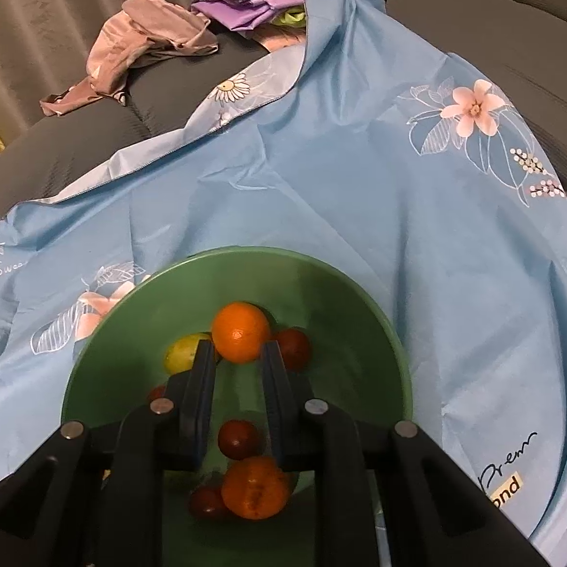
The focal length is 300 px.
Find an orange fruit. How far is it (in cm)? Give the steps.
Location: (239, 326)
Endpoints: (224, 357), (255, 306)
Span in pixels = sqrt((255 - 224)**2 + (357 - 306)**2) = 60 px
True span ~ 4.4 cm
Depth = focal length * true span / span in pixels = 300 * 4.4 / 60 = 22.0 cm
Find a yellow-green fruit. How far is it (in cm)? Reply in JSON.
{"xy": [180, 355], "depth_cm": 21.2}
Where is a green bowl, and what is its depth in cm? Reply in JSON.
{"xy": [357, 368], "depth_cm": 17.2}
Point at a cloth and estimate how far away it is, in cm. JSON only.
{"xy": [150, 30], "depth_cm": 36.1}
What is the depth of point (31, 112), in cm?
65.4
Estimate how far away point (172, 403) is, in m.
0.078
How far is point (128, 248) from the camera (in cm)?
35.1
